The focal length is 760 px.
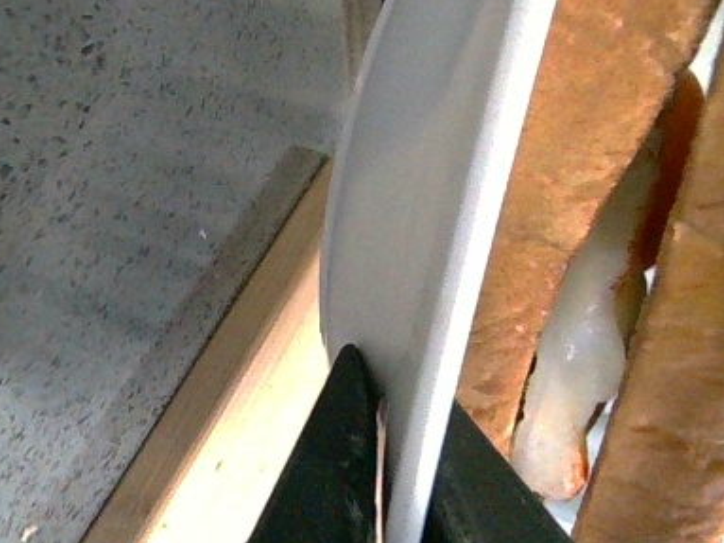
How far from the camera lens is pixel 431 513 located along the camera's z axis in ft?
0.25

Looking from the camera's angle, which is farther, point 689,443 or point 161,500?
point 161,500

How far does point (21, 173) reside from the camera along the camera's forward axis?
125 millimetres

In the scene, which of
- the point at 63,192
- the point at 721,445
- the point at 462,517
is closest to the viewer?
the point at 462,517

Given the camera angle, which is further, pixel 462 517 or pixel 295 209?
pixel 295 209

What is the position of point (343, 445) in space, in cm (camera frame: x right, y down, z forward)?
(-0.2, 1.8, 7.8)

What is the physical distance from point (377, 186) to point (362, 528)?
0.04 metres

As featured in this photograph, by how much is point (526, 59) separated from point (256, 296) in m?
0.19

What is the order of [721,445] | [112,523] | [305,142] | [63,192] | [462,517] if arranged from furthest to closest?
[305,142]
[112,523]
[63,192]
[721,445]
[462,517]

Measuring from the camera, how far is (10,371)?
142mm

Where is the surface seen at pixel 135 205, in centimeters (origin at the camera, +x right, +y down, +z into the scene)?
(-5.1, -1.5, 16.6)

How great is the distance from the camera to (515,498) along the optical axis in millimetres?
72

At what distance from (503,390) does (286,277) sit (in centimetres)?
13.6

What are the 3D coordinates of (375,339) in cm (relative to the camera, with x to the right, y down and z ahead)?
(0.1, 0.8, 8.8)

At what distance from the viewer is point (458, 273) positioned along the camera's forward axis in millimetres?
68

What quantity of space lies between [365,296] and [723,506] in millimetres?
66

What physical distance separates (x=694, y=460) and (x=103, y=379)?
0.13m

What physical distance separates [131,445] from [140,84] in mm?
101

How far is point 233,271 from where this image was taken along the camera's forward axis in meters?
0.23

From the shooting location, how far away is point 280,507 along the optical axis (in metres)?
0.07

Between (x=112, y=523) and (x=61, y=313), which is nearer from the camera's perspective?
(x=61, y=313)

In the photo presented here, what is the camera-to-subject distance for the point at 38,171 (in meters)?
0.13

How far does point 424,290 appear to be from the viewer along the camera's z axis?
74mm
